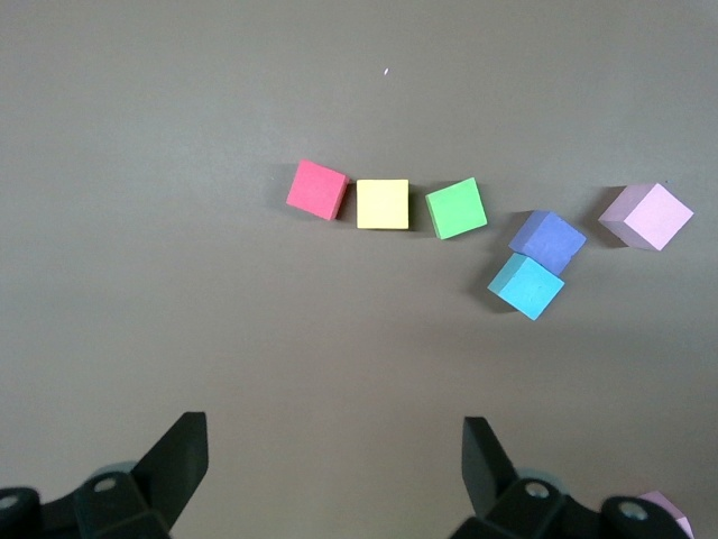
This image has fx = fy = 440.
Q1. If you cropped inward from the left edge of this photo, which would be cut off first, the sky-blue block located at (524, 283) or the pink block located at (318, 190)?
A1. the pink block

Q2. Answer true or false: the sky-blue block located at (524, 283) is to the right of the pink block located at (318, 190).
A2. true

